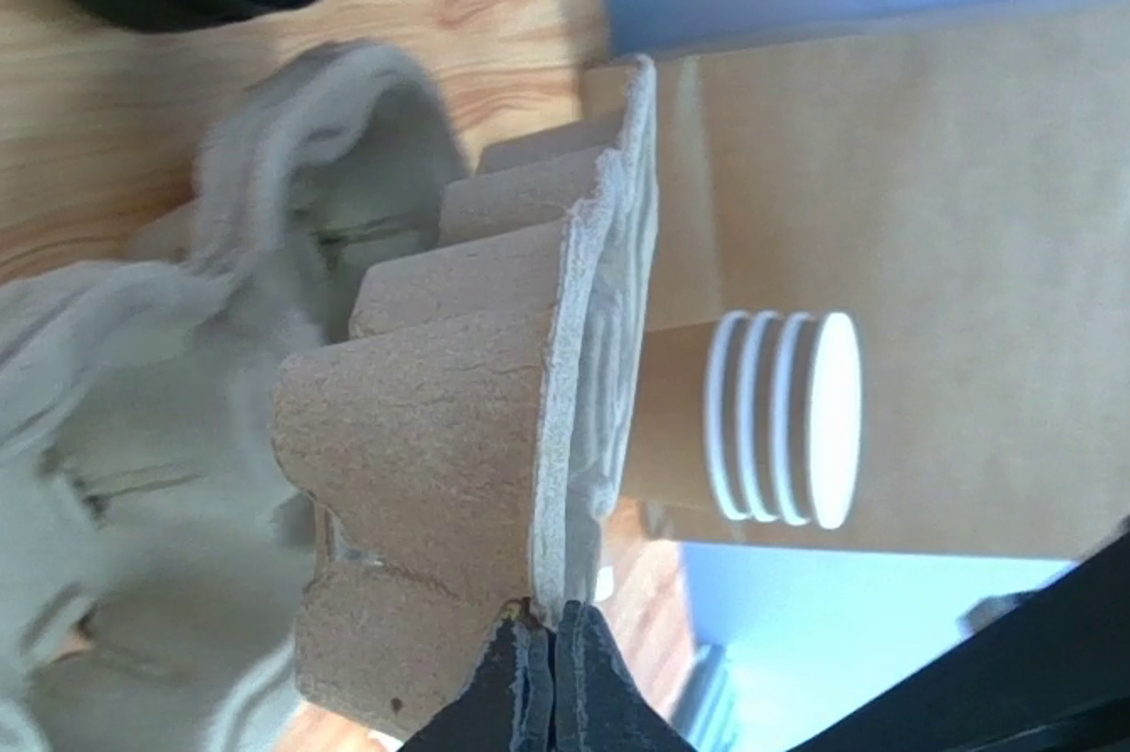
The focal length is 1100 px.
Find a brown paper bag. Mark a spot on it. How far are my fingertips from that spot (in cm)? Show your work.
Where the fingertips would meet: pixel (553, 632), depth: about 14.9 cm
Brown paper bag: pixel (995, 176), depth: about 48.6 cm
Forward = object depth - fingertip depth = 48.6 - 14.9 = 33.7 cm
Right of the fingertips: about 19.6 cm
Down from the fingertips: about -16.0 cm
Total distance = sqrt(forward^2 + right^2 + down^2) = sqrt(33.7^2 + 19.6^2 + (-16.0)^2) = 42.1 cm
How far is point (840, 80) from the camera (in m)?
0.491
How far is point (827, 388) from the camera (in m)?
0.434
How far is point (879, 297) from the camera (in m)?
0.528
